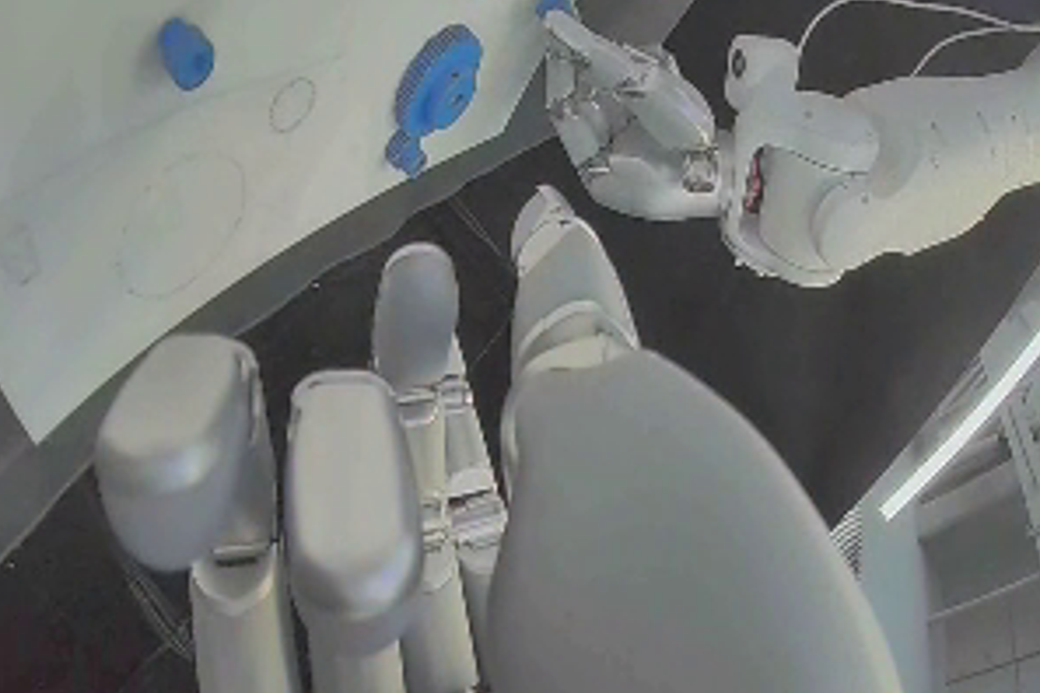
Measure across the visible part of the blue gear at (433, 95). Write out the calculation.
Real size ≈ 7.7 cm
Edge pixels: (398, 166), (467, 28)
Size in pixels = √((467 − 398)² + (166 − 28)²) = 154 px
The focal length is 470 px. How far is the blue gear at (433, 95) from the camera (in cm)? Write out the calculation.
Distance from the camera = focal length × real size / size in pixels = 470 × 7.7 / 154 = 23.5 cm
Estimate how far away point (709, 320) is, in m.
1.12
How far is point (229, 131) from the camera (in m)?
0.14
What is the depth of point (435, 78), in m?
0.23
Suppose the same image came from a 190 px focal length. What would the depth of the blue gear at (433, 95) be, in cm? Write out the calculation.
Distance from the camera = focal length × real size / size in pixels = 190 × 7.7 / 154 = 9.5 cm
